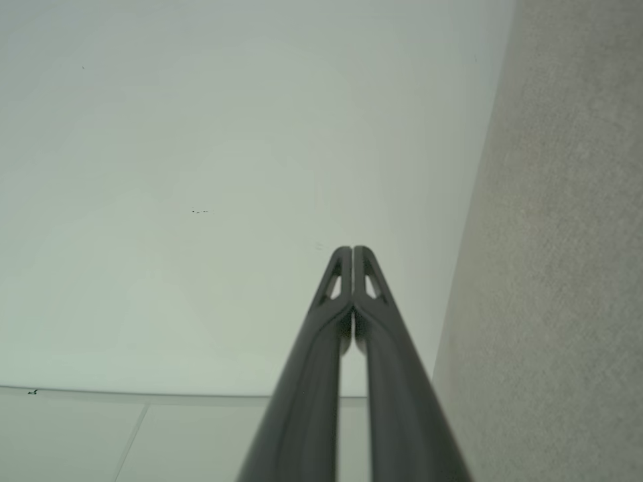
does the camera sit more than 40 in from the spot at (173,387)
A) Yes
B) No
B
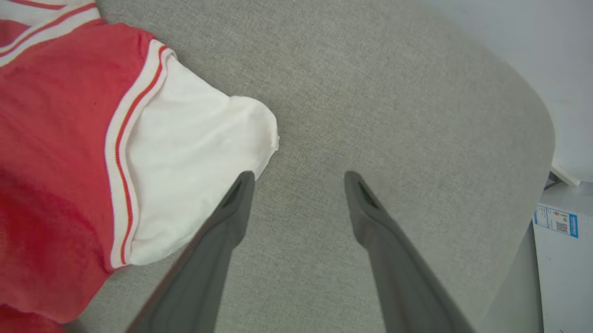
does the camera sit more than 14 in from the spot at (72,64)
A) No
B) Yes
A
